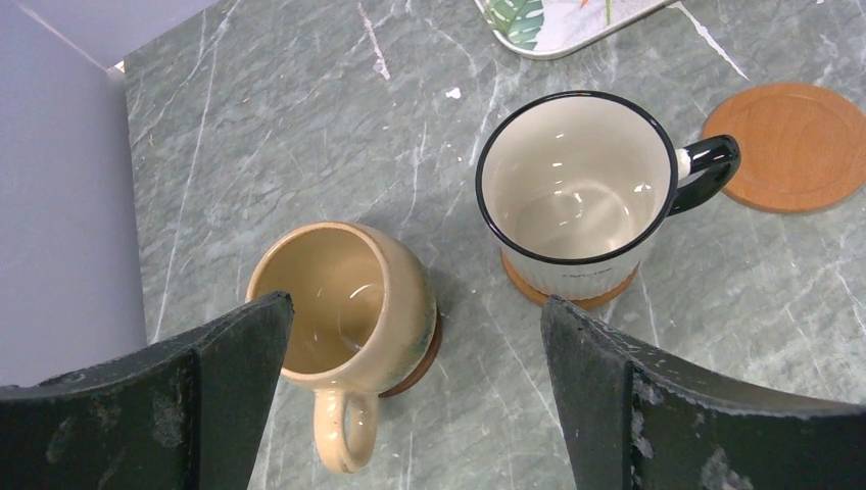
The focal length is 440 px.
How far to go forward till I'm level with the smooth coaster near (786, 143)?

approximately 14 centimetres

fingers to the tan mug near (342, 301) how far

approximately 17 centimetres

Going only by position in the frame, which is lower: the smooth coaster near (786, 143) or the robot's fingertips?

the robot's fingertips

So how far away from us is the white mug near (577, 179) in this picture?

approximately 27 centimetres

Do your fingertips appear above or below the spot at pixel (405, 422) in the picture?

above

